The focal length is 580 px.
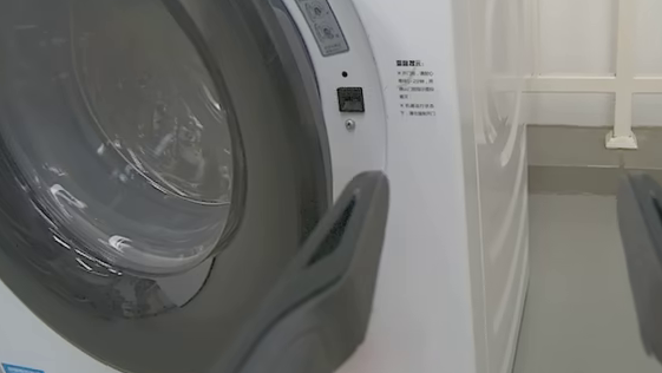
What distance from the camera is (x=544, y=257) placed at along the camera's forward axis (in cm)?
97.8

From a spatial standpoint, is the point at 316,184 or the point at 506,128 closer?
the point at 316,184

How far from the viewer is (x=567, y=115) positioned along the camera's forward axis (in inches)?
49.84

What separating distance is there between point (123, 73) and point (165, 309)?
227mm

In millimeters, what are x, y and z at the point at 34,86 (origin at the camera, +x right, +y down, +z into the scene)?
(-285, -102, 641)

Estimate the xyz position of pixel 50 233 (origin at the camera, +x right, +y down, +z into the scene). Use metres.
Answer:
(-0.259, 0.039, 0.638)

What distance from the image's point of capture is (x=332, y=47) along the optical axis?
47.9cm

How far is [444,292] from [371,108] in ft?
0.574

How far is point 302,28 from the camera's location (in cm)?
48.3

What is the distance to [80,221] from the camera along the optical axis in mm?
651

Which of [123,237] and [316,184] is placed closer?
[316,184]

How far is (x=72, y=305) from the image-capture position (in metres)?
0.646

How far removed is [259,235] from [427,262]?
14.1 cm

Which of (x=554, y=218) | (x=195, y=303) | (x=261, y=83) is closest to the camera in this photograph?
(x=261, y=83)

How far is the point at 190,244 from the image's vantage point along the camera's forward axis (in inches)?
24.14

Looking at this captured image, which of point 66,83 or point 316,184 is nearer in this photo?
point 316,184

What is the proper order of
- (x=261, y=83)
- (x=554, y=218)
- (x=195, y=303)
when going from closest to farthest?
1. (x=261, y=83)
2. (x=195, y=303)
3. (x=554, y=218)

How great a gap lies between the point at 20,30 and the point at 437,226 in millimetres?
429

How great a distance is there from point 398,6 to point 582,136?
96.3 centimetres

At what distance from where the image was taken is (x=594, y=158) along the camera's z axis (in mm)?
1153

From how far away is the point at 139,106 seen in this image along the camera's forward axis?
0.622m

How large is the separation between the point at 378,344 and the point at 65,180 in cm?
35.6

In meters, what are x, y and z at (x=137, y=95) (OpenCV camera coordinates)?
(-0.184, -0.092, 0.616)
